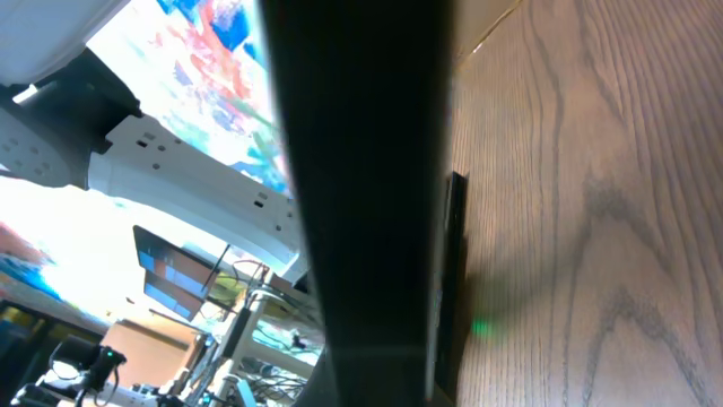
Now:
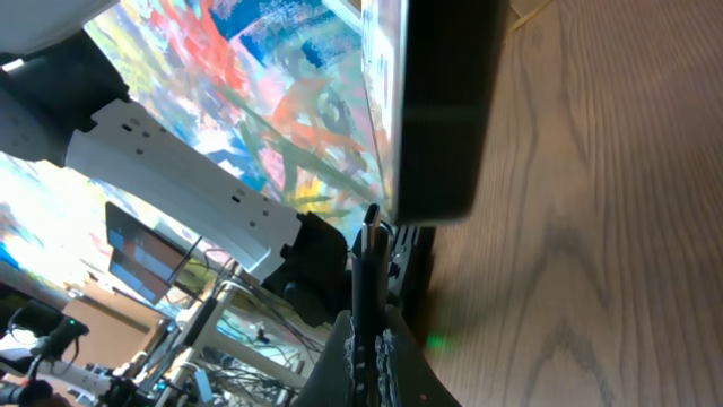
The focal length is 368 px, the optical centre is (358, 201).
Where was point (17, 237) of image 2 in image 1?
[55, 270]
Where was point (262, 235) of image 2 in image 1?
[289, 238]
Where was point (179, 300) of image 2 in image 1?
[213, 314]
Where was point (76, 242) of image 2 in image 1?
[110, 268]
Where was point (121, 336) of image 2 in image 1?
[162, 355]
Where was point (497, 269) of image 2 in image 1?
[538, 244]
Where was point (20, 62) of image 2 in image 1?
[33, 90]
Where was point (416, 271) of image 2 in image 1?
[450, 257]
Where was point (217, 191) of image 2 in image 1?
[237, 197]
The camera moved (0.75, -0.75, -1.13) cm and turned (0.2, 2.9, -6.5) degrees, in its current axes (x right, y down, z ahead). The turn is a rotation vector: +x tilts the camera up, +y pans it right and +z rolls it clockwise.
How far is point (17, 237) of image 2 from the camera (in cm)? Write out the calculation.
Match in image 1: (55, 270)
Lens distortion: small
Without the rotation = (55, 270) rotated by (-0.2, -2.9, 6.5) degrees = (16, 237)
Shift in x = 16 - 17 = -1 px, too small to triangulate
Estimated depth ~ 287.6 cm
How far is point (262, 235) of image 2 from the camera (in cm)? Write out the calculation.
Match in image 1: (289, 238)
Lens distortion: small
Without the rotation = (289, 238) rotated by (-0.2, -2.9, 6.5) degrees = (266, 231)
Shift in x = 266 - 262 = 4 px, too small to triangulate
Estimated depth ~ 33.6 cm
